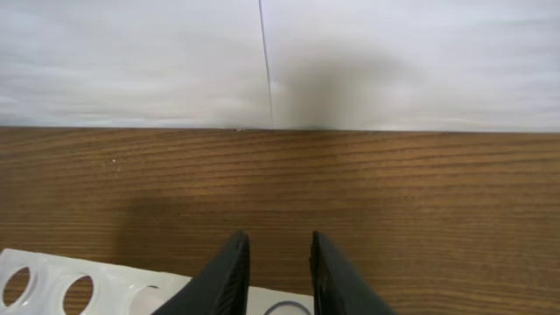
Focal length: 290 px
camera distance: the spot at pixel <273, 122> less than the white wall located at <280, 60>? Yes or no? no
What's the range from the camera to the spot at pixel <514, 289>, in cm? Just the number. 20.1
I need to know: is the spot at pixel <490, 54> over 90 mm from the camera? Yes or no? yes
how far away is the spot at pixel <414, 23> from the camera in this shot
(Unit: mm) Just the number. 181
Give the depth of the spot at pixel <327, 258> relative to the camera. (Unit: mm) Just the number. 79
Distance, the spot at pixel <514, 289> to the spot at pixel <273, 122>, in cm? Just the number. 22.2
